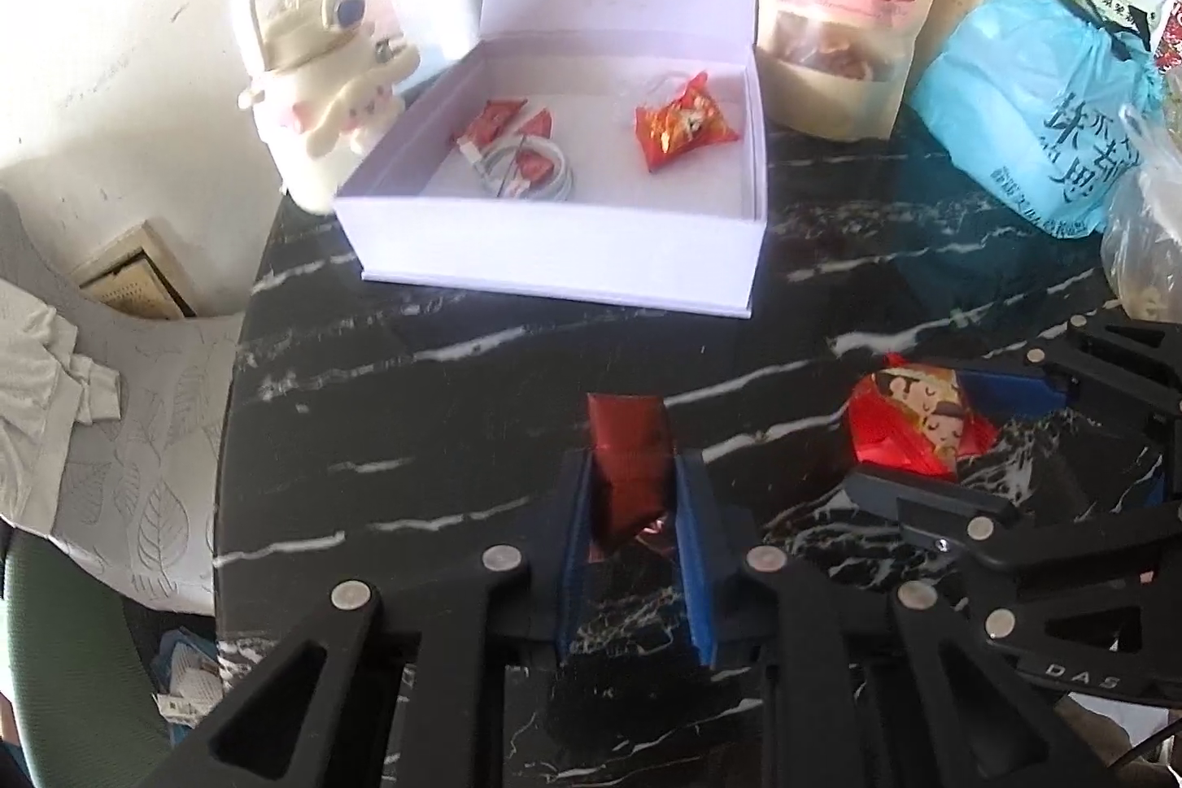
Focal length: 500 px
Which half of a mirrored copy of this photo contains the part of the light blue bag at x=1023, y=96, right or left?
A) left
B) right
A) left

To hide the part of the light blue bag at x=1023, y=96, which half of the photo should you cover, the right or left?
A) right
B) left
A) right

